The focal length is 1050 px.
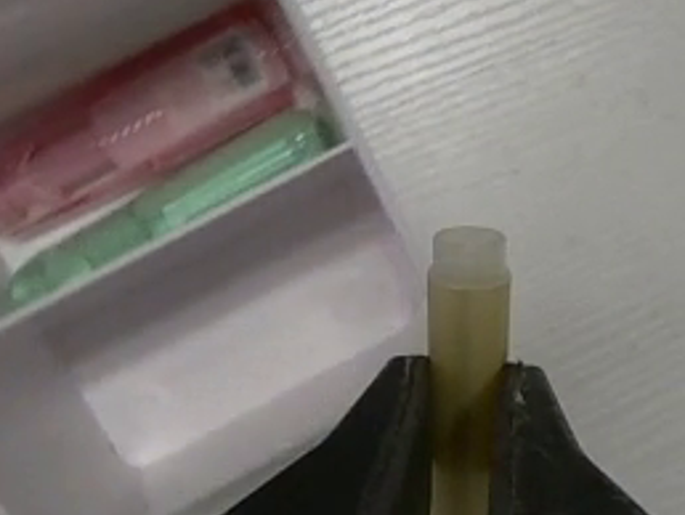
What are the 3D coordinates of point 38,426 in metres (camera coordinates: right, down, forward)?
(-0.067, 0.038, 0.245)

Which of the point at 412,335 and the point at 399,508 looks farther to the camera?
the point at 412,335

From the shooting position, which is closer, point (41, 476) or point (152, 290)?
point (41, 476)

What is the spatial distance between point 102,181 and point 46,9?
7.3 centimetres

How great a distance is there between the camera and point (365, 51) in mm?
285

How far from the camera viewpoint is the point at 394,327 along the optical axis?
284 mm

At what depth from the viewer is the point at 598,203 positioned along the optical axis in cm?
28.5

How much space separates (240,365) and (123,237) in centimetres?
4.5

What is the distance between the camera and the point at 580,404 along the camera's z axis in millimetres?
286

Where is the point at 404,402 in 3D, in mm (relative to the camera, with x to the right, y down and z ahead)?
(8, 17, 124)

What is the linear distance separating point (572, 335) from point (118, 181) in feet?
0.42

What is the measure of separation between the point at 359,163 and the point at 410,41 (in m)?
0.09

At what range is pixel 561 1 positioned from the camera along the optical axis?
0.28 m

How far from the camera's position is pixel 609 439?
287 mm

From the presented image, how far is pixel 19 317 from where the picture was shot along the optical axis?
197 millimetres

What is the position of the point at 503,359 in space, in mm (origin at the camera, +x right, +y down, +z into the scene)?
(23, 14, 145)

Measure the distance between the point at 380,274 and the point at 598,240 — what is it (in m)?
0.06

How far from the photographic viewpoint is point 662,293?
0.28 metres

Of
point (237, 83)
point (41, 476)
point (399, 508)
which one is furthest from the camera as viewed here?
point (237, 83)

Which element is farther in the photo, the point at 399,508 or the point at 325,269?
the point at 325,269

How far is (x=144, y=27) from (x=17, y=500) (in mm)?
109

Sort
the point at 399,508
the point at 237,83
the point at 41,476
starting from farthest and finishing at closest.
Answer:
the point at 237,83 → the point at 41,476 → the point at 399,508

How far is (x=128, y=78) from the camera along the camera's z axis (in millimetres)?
272
